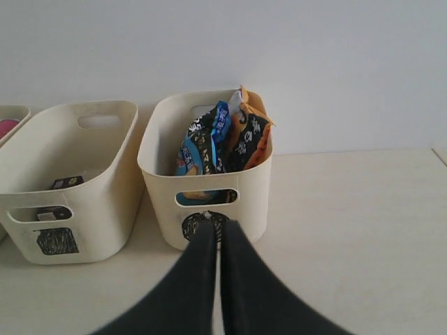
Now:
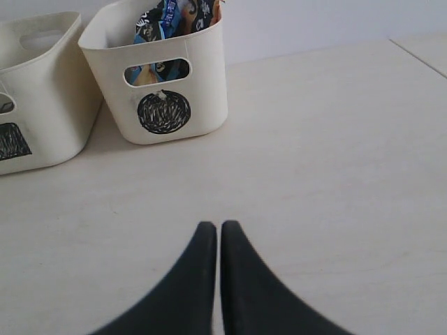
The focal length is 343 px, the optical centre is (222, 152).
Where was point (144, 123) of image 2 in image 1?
[186, 234]
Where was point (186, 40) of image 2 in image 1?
[238, 176]
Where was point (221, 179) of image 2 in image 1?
hidden
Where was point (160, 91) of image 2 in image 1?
[207, 211]
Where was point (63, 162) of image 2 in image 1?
[105, 257]
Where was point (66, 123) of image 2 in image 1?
[113, 225]
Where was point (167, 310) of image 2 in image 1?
on the gripper
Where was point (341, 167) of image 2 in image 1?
[381, 321]
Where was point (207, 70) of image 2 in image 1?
[254, 196]
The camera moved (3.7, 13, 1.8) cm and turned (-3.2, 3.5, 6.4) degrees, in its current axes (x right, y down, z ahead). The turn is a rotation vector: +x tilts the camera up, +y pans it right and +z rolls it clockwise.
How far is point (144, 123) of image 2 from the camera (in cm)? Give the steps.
Same point in image 1: (186, 234)
Lens distortion: small
Corrected for the turn = (186, 234) rotated by (3.2, -3.5, -6.4) degrees = (174, 219)
Parallax in y = 219 − 123 = 96 px
Pixels from centre = 219 − 152 = 67 px
Depth = (focal length × move down − pixels from centre × move ahead) ÷ parallax = (343 × 13 − 67 × 1.8) ÷ 96 = (4459 − 120.6) ÷ 96 = 4338.4 ÷ 96 = 45.2 cm
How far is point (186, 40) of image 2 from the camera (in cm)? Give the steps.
Same point in image 1: (238, 176)
Lens distortion: small
Corrected for the turn = (238, 176) rotated by (3.2, -3.5, -6.4) degrees = (219, 156)
Parallax in y = 156 − 40 = 116 px
Pixels from centre = 156 − 152 = 4 px
Depth = (focal length × move down − pixels from centre × move ahead) ÷ parallax = (343 × 13 − 4 × 1.8) ÷ 116 = (4459 − 7.2) ÷ 116 = 4451.8 ÷ 116 = 38.4 cm
